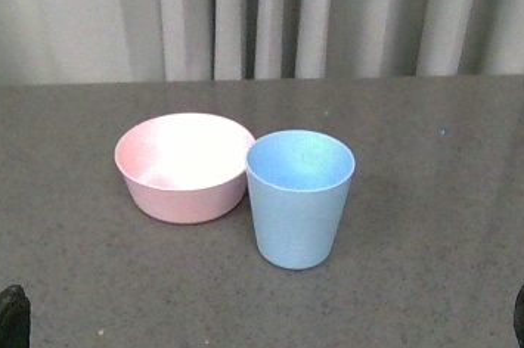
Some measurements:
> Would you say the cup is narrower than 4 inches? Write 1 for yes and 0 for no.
1
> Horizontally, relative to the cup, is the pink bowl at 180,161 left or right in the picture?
left
